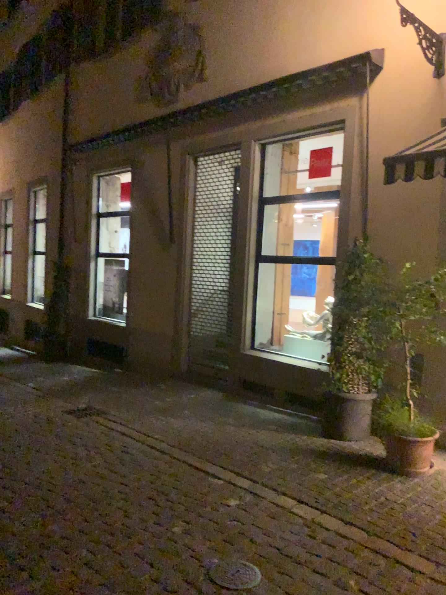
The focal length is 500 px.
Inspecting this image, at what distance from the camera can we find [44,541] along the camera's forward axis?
3102 millimetres

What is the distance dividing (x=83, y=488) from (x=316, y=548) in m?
1.85

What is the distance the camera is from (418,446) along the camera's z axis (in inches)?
168

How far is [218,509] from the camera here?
145 inches

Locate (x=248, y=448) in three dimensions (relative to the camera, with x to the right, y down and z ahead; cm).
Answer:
(26, 154, 486)

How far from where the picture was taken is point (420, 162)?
3941mm

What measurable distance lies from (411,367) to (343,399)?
0.68m

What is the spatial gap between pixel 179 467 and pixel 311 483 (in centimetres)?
117

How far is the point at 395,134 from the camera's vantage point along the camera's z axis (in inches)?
165

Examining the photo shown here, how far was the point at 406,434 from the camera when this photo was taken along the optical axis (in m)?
4.20

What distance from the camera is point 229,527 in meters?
3.41

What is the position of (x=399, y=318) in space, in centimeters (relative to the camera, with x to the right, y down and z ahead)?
(159, 25, 444)

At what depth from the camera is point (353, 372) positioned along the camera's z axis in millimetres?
4375

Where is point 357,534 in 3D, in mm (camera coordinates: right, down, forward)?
(922, 1655, 3375)

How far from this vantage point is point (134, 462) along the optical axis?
452 centimetres

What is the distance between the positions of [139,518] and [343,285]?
2676mm
